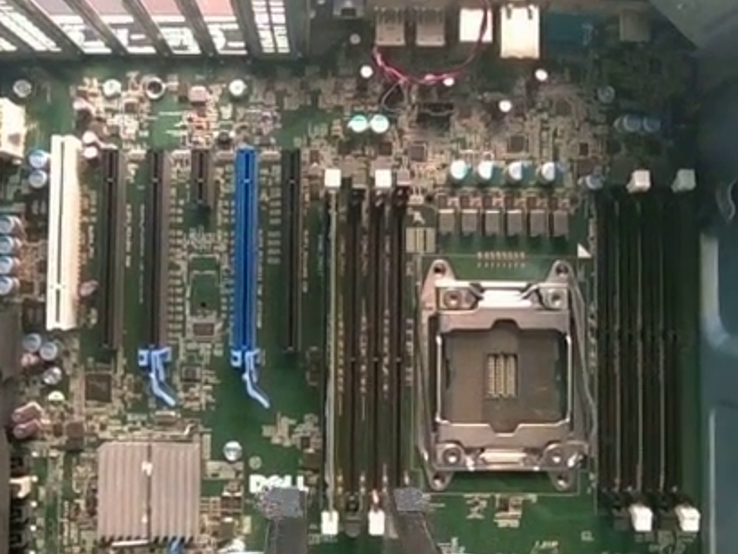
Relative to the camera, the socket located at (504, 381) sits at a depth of 33.2 centimetres.
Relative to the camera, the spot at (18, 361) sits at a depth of 30.8 centimetres.
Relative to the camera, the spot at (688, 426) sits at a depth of 33.9 centimetres.
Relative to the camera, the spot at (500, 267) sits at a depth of 33.4 centimetres.
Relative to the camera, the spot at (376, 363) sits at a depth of 32.7 centimetres.
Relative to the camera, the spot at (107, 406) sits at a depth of 32.0 centimetres.
